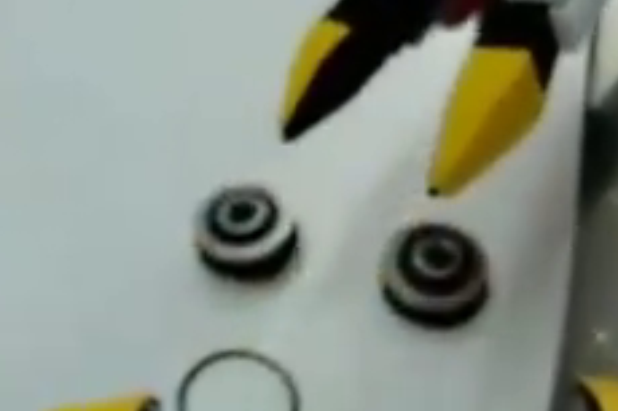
the small metal wheel at (431, 267) width across (centimeters) = 4.0
the small metal wheel at (431, 267) z-depth (centimeters) = 21.0
